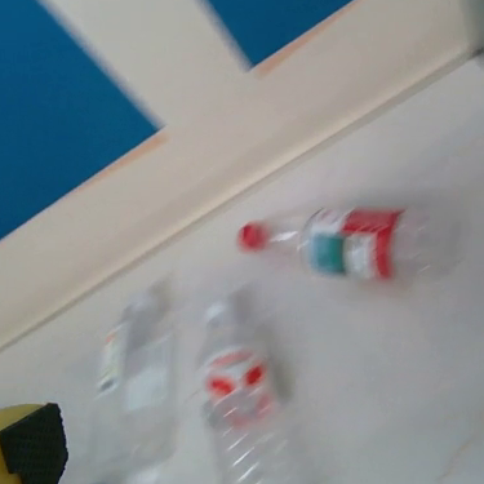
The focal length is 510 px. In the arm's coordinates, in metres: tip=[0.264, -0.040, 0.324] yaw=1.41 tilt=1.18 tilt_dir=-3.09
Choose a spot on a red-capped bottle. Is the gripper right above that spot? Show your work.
Red-capped bottle: pixel (345, 243)
Going straight down, the gripper lands: below the image
Offset right in the image ≈ -0.092 m
Offset up in the image ≈ 0.260 m
Image right, in the arm's axes = (cos(yaw), sin(yaw)) = (cos(1.41), sin(1.41)) = (0.160, 0.987)
Image up, in the arm's axes = (-sin(yaw), cos(yaw)) = (-0.987, 0.160)
Move = offset right × image right + offset up × image up = -0.092 × (0.160, 0.987) + 0.260 × (-0.987, 0.160) = (-0.271, -0.049) m
New position = tip + move = (0.264, -0.040) + (-0.271, -0.049) = (-0.007, -0.089) m
Distance to move = √((-0.271)² + (-0.049)²) = 0.275 m
Lined up (within 0.02 m)? 0.275 ≥ 0.02, so no
